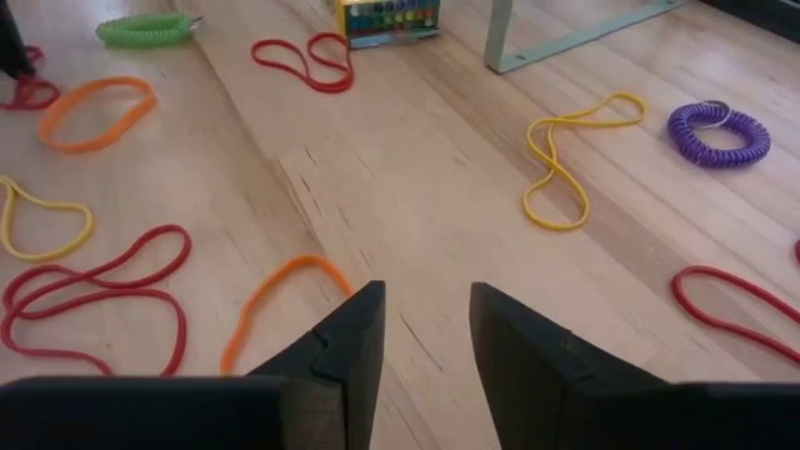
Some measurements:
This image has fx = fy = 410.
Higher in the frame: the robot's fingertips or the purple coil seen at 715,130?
The purple coil seen at 715,130 is higher in the frame.

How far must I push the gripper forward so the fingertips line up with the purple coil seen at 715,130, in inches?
Approximately 5.8 inches.

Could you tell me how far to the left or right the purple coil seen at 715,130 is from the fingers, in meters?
Around 0.178 meters to the right.

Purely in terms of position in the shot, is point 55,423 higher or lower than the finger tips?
Point 55,423 is lower in the shot.

